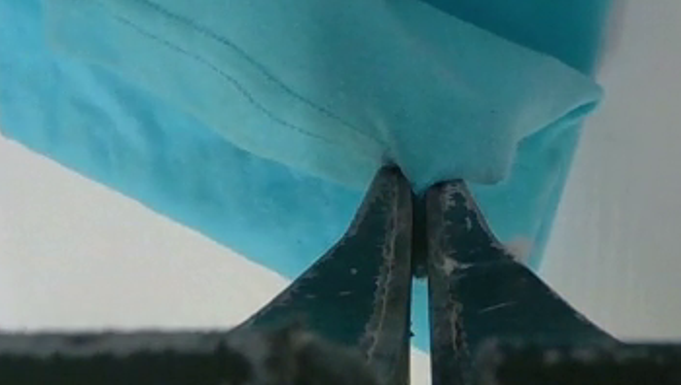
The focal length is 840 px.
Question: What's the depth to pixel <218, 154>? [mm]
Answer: The distance from the camera to pixel <218, 154> is 244 millimetres.

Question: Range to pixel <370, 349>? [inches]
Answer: Pixel <370, 349> has a depth from the camera of 2.9 inches.

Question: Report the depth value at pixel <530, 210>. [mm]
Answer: The camera sees pixel <530, 210> at a depth of 216 millimetres.

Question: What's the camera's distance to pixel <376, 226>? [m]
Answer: Relative to the camera, pixel <376, 226> sits at a depth of 0.111 metres.

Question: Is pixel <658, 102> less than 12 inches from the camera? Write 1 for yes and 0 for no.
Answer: 1

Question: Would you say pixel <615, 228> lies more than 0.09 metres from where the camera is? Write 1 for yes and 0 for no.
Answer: 1

